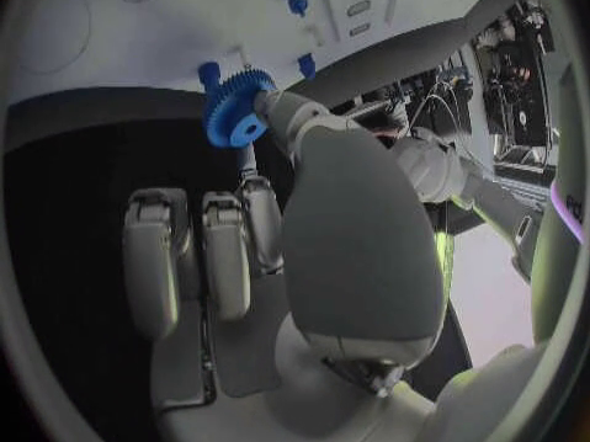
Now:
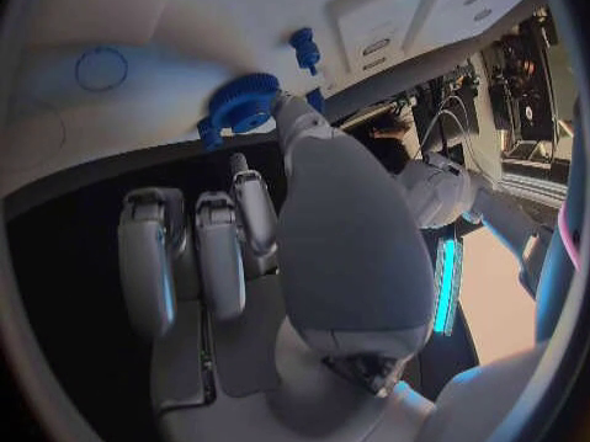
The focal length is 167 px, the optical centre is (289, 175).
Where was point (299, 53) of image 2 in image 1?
[291, 0]
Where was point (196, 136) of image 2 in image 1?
[197, 87]
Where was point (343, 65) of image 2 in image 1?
[331, 27]
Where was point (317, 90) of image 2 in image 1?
[309, 55]
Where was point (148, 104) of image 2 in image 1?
[164, 30]
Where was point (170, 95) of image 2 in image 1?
[183, 26]
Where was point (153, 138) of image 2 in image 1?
[159, 78]
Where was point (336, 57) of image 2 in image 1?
[324, 17]
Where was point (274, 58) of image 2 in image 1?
[270, 7]
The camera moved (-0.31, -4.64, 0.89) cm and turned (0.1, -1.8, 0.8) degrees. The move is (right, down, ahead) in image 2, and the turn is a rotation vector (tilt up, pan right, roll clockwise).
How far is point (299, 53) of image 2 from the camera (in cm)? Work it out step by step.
In image 1: (291, 0)
Lens distortion: too large to triangulate
Depth ≈ 8.6 cm
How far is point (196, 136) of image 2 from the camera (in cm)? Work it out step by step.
In image 1: (197, 87)
Lens distortion: too large to triangulate
Depth ≈ 16.3 cm
